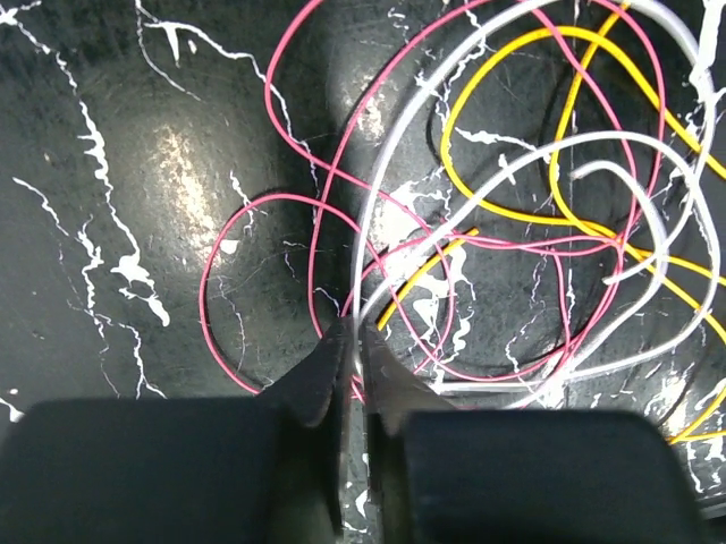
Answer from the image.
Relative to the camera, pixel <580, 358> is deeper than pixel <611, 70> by 47 mm.
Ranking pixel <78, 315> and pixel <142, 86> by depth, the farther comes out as pixel <78, 315>.
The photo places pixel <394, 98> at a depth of 126 mm.
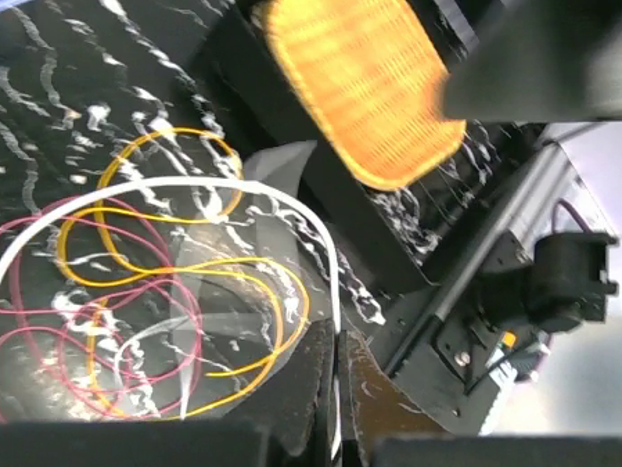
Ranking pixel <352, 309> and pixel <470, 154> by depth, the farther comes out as pixel <470, 154>.
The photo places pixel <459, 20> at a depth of 704 mm.
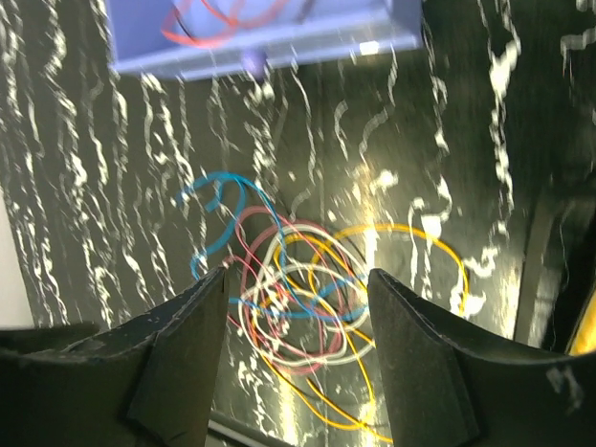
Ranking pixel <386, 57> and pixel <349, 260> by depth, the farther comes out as pixel <349, 260>.
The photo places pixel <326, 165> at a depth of 302 mm.
